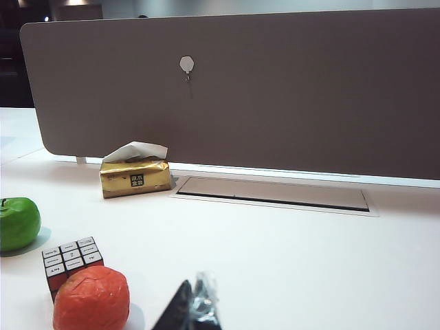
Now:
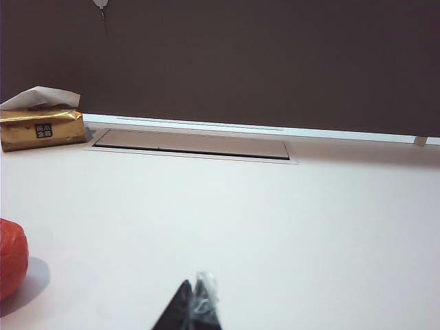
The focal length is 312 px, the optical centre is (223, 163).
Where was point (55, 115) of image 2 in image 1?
[146, 167]
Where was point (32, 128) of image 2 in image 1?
[128, 178]
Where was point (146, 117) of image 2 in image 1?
[222, 165]
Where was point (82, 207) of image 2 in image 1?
[169, 255]
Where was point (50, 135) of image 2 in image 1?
[142, 183]
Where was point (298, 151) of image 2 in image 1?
[379, 202]
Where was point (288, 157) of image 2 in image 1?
[367, 209]
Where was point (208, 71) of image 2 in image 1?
[282, 122]
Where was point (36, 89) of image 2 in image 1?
[132, 144]
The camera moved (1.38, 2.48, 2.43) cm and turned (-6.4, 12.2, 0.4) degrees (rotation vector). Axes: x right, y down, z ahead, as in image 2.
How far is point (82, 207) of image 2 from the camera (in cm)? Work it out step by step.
In image 1: (169, 255)
Lens distortion: small
With the camera's turn undone = (169, 255) rotated by (6.4, -12.2, -0.4) degrees = (100, 223)
Shift in x = 100 − 82 = 18 px
Pixels from centre = 100 − 223 = -123 px
Depth = (focal length × move right − pixels from centre × move ahead) ÷ shift = (312 × 1.38 − (-123) × 2.43) ÷ 18 = (430.56 − (-298.89)) ÷ 18 = 729.45 ÷ 18 = 40.5 cm
